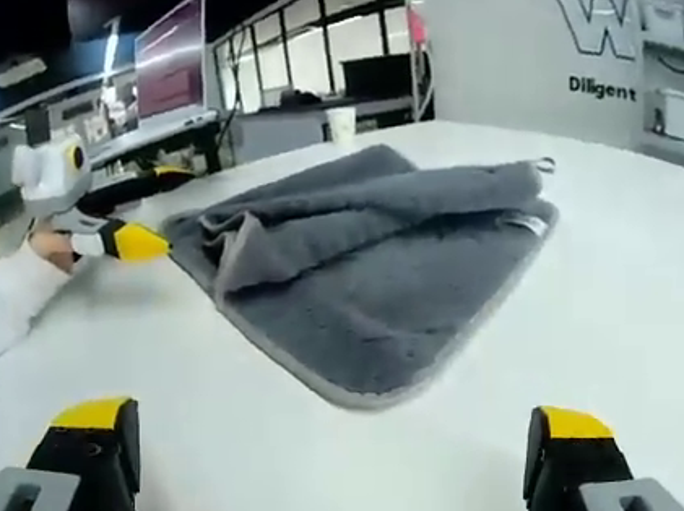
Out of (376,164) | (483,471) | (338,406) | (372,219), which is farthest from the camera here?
(376,164)

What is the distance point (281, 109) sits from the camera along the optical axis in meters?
2.575

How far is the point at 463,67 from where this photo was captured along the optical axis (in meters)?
2.324

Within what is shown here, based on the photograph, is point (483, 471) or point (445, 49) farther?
point (445, 49)

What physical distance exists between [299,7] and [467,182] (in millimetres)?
5196

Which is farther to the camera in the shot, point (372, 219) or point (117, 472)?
point (372, 219)

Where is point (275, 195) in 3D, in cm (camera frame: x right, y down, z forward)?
(-8.4, -7.6, 42.6)

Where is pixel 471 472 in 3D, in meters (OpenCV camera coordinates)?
(0.057, 0.093, 0.118)

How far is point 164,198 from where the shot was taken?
23.02 inches

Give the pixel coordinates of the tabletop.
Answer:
(629, 286)

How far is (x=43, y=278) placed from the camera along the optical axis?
0.243m

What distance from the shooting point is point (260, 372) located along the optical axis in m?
0.188

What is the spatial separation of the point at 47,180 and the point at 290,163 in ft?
1.630

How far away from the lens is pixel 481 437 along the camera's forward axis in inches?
5.27

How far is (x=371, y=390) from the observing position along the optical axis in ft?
0.537

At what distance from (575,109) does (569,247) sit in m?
2.427

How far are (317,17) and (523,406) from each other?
5.058 meters

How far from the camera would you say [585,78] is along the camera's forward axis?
1.721 m
